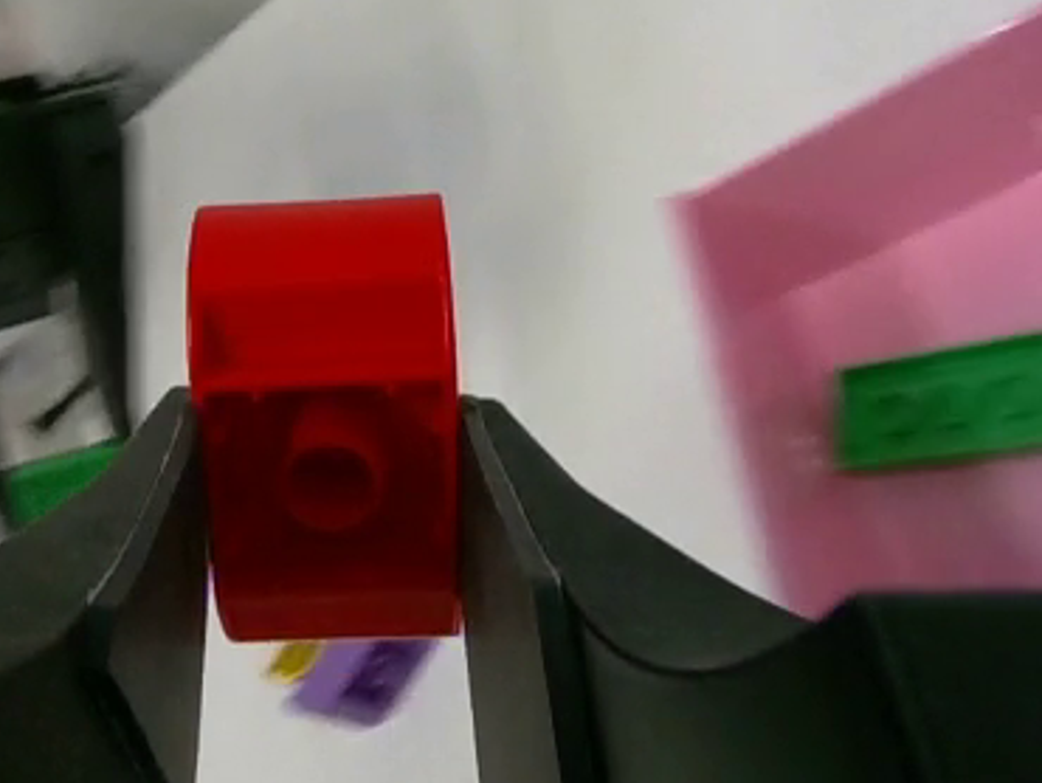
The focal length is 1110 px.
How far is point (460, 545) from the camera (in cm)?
13.5
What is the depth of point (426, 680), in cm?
41.2
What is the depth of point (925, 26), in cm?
38.1
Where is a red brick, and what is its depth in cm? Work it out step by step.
Pixel: (322, 409)
Edge pixels: (313, 203), (340, 638)
Apparent span = sqrt((340 - 313)^2 + (638 - 203)^2) = 436 px
Physical span ≈ 5.5 cm
Depth = focal length * physical span / apparent span = 1110 * 5.5 / 436 = 14.0 cm
